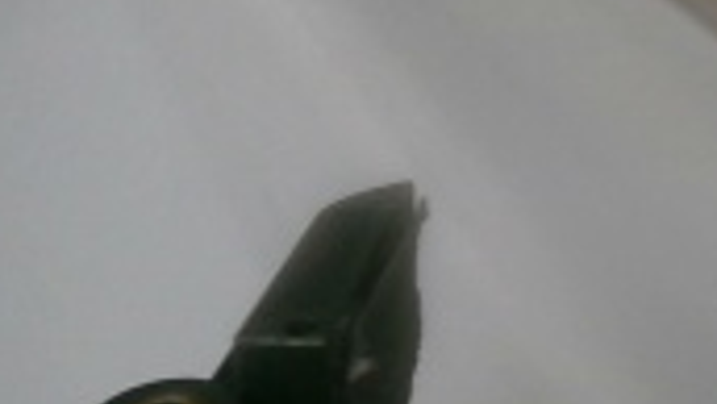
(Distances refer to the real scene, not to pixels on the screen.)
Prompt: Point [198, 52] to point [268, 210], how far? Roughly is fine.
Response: 8 centimetres

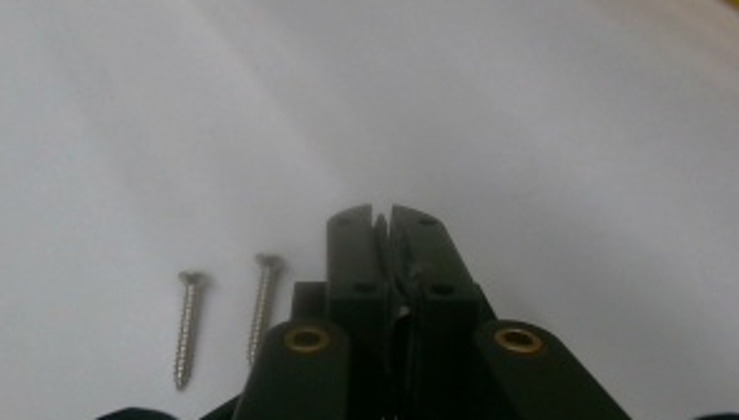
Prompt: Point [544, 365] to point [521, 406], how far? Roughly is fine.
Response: 1 centimetre

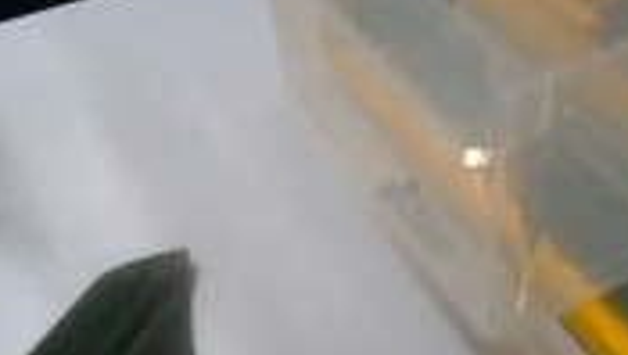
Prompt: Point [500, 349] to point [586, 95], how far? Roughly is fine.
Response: 20 centimetres

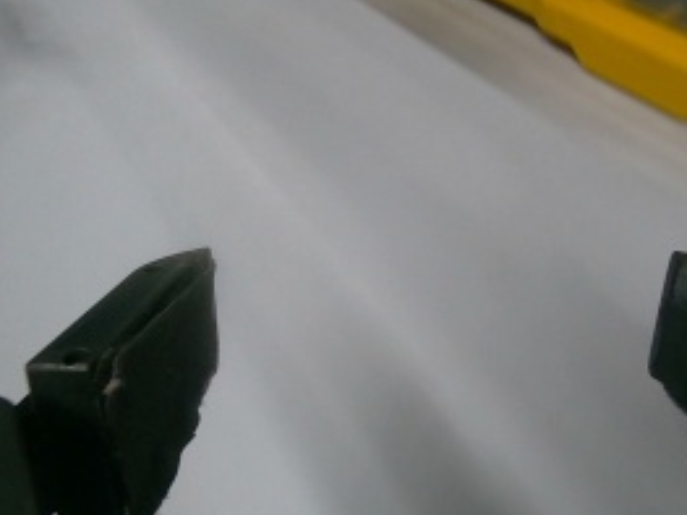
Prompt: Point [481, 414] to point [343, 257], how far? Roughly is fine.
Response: 8 centimetres

